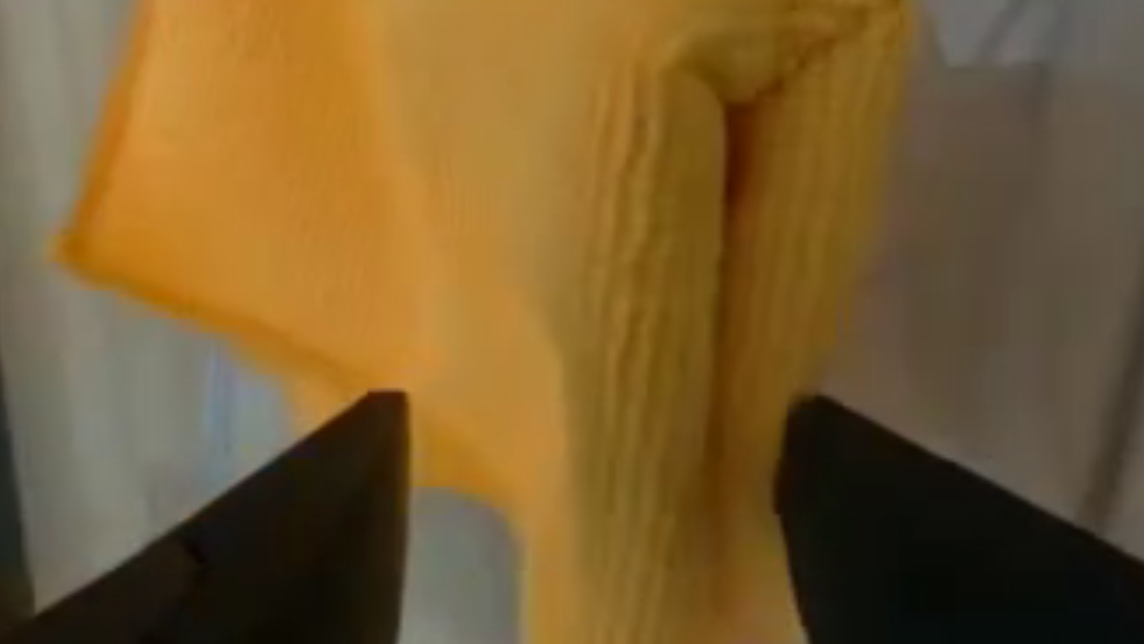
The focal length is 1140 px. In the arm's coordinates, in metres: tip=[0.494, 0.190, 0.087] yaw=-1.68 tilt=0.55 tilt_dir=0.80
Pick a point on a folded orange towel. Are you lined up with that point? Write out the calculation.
Folded orange towel: at (544, 110)
Spot straight below the gripper: (643, 445)
Offset right in the picture ≈ -0.009 m
Offset up in the picture ≈ 0.033 m
Picture right, in the arm's axes = (cos(yaw), sin(yaw)) = (cos(-1.68), sin(-1.68)) = (-0.109, -0.994)
Picture up, in the arm's axes = (-sin(yaw), cos(yaw)) = (0.994, -0.109)
Move = offset right × picture right + offset up × picture up = -0.009 × (-0.109, -0.994) + 0.033 × (0.994, -0.109) = (0.034, 0.005) m
New position = tip + move = (0.494, 0.190) + (0.034, 0.005) = (0.528, 0.195) m
Distance to move = √(0.034² + 0.005²) = 0.034 m
Lined up (within 0.02 m)? 0.034 ≥ 0.02, so no
